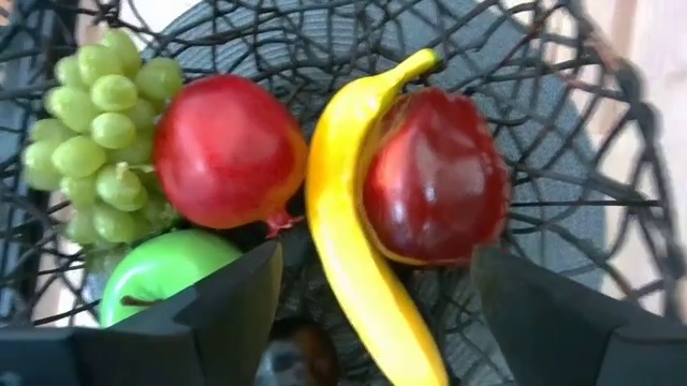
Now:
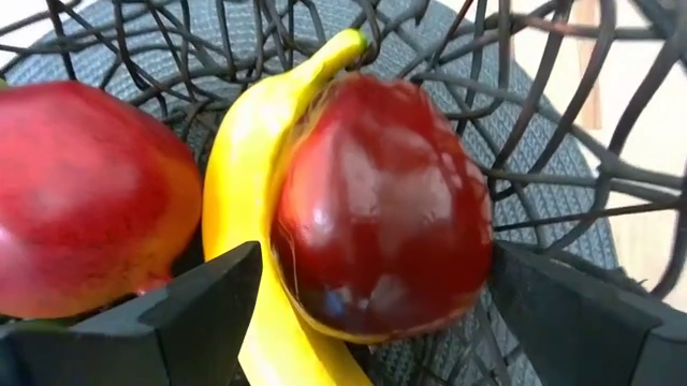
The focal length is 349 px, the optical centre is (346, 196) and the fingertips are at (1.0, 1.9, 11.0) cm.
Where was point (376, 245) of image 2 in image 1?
[432, 209]
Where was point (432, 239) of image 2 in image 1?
[468, 208]
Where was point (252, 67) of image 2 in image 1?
[346, 63]
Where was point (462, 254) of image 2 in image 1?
[485, 219]
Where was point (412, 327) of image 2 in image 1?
[444, 259]
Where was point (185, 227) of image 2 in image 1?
[298, 181]
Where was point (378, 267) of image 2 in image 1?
[431, 222]
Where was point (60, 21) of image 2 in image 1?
[215, 22]
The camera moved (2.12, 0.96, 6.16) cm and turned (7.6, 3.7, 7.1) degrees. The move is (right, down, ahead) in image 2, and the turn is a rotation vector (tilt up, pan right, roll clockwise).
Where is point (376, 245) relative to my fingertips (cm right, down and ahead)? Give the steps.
Match in image 1: (432, 209)
Lens distortion: small
Corrected for the turn = (432, 209) rotated by (-7.6, -3.7, -7.1) degrees = (413, 246)
Shift in x = 413 - 376 = 37 px
Pixels from centre = 413 - 346 = 67 px
Depth = (focal length × move right - pixels from centre × move ahead) / shift = (349 × 2.12 - 67 × 6.16) / 37 = (739.88 - 412.72) / 37 = 327.16 / 37 = 8.8 cm
Right of the camera = (x - centre x) × depth / focal length = (376 - 346) × 8.8 / 349 = 0.8 cm
Down from the camera = (y - centre y) × depth / focal length = (245 - 196) × 8.8 / 349 = 1.2 cm
From the fingertips = (right, down, depth) - fingertips = (0.8, 1.2, 8.8) - (1.0, 1.9, 11.0) = (-0.2, -0.7, -2.2) cm
Would closing now pinch that exact spot? maybe
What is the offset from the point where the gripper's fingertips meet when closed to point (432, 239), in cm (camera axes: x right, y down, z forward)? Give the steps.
Match in image 1: (468, 208)
Lens distortion: small, but the parallax is too slight for a reliable depth
Depth ≈ 9.4 cm
Right of the camera = (x - centre x) × depth / focal length = (432 - 346) × 9.4 / 349 = 2.3 cm
Down from the camera = (y - centre y) × depth / focal length = (239 - 196) × 9.4 / 349 = 1.2 cm
From the fingertips = (right, down, depth) - fingertips = (2.3, 1.2, 9.4) - (1.0, 1.9, 11.0) = (1.3, -0.7, -1.6) cm
Would closing now pinch that exact spot? maybe
